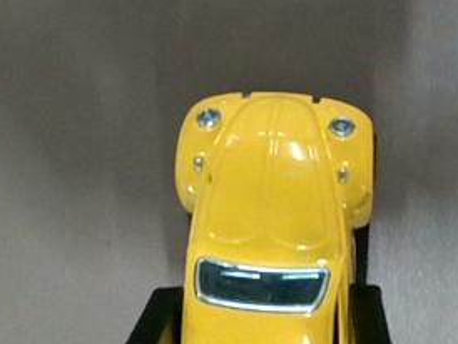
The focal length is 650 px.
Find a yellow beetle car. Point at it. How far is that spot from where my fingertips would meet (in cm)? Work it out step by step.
Where the fingertips would meet: at (267, 316), depth ≈ 16.4 cm
Yellow beetle car: at (274, 166), depth ≈ 13.6 cm
Ahead = object depth − fingertip depth = 13.6 − 16.4 = -2.8 cm
Right of the fingertips ≈ 0.3 cm
Down from the fingertips ≈ -4.2 cm
Total distance = √(ahead² + right² + down²) = √((-2.8)² + 0.3² + (-4.2)²) = 5.1 cm
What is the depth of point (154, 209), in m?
0.17
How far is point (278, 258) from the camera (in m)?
0.13
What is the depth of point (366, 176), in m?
0.14
